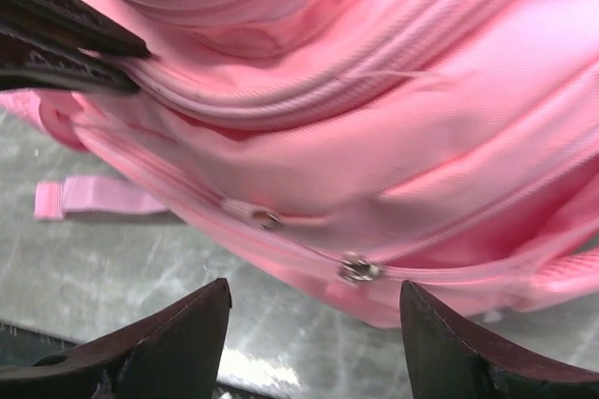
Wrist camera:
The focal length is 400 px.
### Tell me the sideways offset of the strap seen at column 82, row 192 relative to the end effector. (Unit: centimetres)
Left by 15.4 centimeters

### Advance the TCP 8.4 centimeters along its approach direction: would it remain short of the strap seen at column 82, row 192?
Yes

